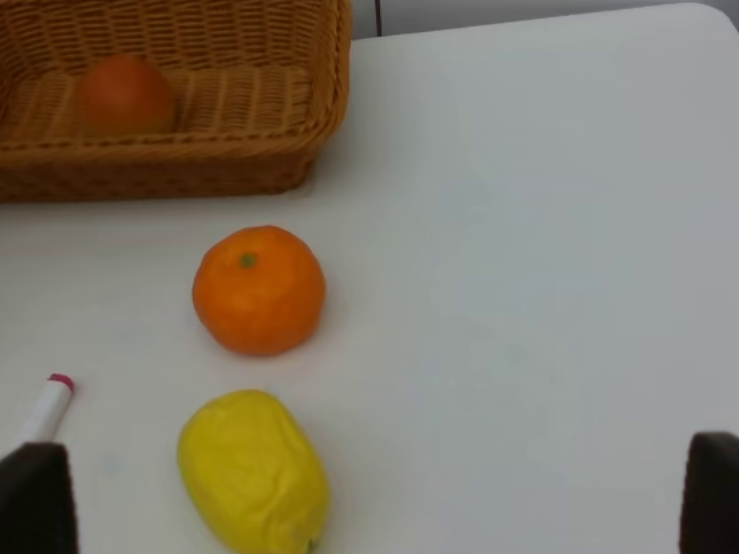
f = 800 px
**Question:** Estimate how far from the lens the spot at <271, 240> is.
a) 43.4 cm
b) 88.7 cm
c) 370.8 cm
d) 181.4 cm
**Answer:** a

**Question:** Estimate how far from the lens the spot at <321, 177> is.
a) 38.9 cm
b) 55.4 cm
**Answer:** b

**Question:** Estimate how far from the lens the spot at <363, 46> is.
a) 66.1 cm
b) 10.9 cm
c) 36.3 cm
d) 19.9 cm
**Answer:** a

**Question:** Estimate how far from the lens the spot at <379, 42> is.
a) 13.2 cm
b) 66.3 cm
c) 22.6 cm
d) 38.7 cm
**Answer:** b

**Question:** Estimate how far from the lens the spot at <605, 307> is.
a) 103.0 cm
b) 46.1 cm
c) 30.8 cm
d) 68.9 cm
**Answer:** b

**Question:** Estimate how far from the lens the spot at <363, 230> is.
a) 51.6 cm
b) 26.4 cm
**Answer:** a

